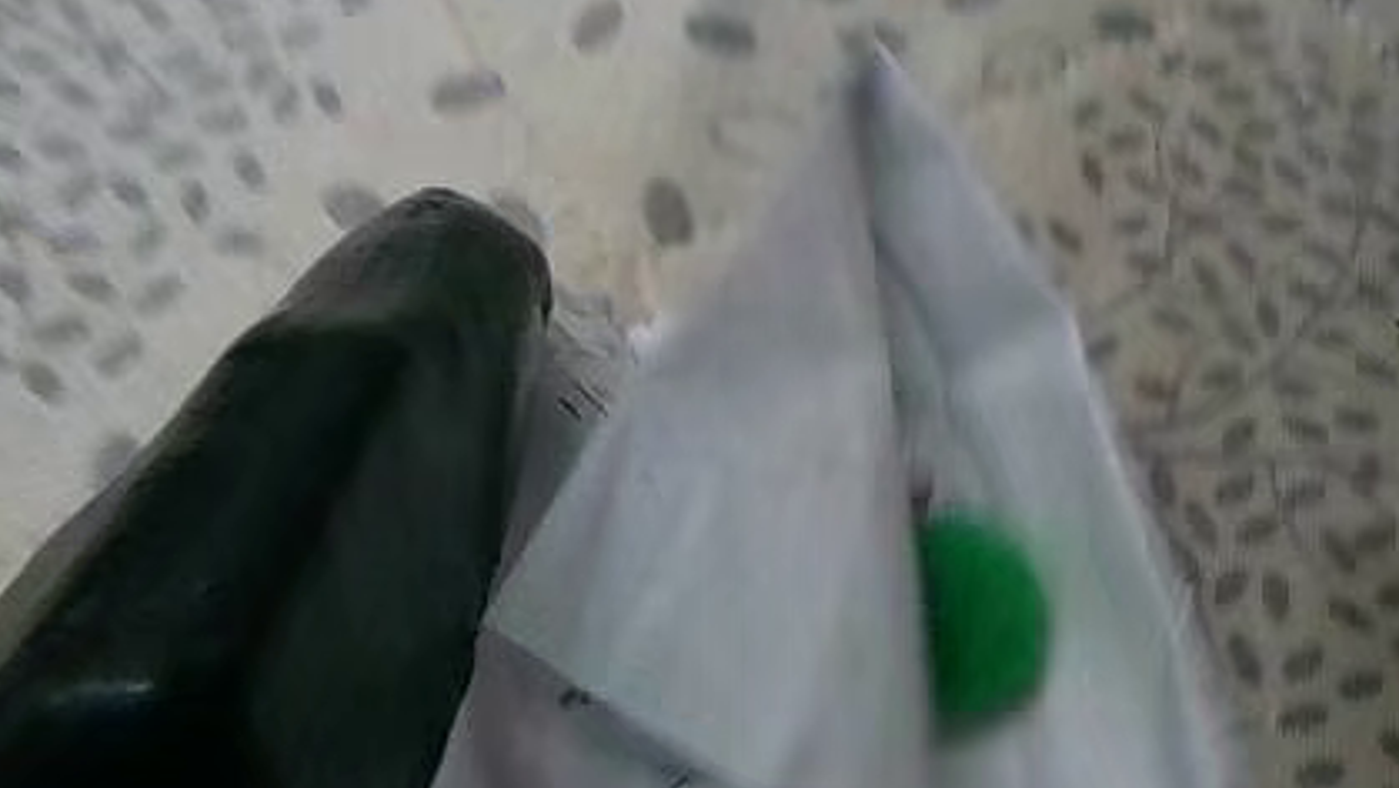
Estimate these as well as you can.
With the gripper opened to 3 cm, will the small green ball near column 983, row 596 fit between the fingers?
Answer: Yes.
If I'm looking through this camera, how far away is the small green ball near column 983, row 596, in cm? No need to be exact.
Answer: 14 cm.
